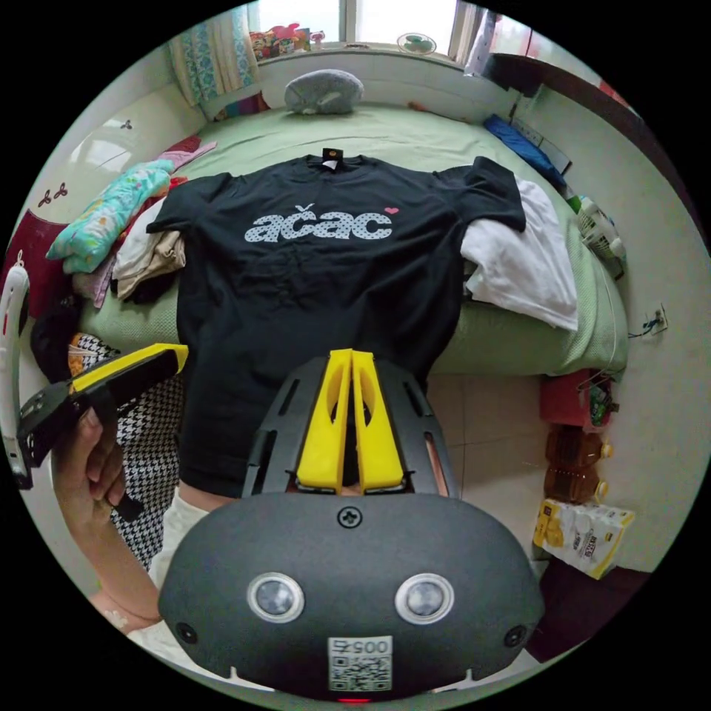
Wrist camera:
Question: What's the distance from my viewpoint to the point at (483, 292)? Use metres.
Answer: Around 0.297 metres

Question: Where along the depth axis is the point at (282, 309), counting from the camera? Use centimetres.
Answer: Around 35.2 centimetres

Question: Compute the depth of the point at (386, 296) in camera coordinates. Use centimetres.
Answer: Around 34.6 centimetres

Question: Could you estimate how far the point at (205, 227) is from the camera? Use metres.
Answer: Around 0.349 metres

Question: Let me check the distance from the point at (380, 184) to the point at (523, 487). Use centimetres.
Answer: Around 141.7 centimetres

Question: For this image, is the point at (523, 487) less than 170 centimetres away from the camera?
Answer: Yes

